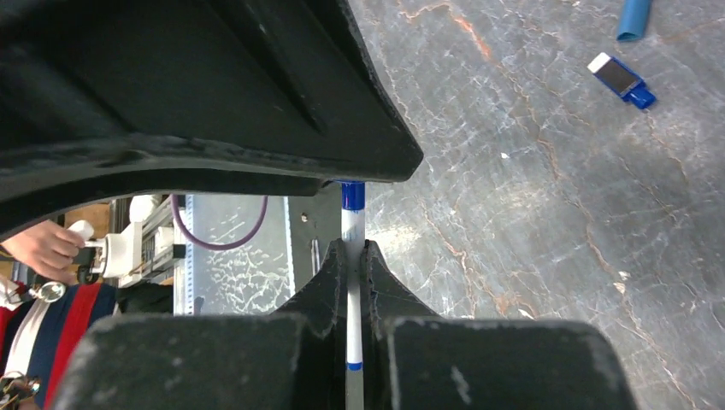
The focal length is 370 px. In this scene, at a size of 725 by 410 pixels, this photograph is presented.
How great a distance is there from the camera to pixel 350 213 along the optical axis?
138 millimetres

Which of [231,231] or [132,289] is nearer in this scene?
[231,231]

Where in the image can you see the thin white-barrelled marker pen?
(352, 333)

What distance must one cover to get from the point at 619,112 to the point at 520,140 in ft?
0.196

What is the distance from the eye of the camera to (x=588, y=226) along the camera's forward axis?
0.224 meters

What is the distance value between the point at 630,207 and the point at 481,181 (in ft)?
0.315

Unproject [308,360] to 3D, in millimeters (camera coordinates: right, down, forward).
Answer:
(-6, 18, 43)

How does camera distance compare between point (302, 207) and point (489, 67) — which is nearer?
point (489, 67)

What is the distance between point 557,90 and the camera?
24.4cm

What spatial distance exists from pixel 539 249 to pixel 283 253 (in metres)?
0.314

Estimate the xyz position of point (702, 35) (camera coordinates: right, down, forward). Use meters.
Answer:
(0.179, -0.090, 0.193)

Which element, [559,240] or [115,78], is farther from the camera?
[559,240]

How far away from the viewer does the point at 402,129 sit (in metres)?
0.108

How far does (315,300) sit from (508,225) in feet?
0.686

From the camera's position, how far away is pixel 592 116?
227mm

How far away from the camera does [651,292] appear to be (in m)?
0.199

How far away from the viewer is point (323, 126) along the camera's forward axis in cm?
9.2

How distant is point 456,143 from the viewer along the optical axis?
299mm
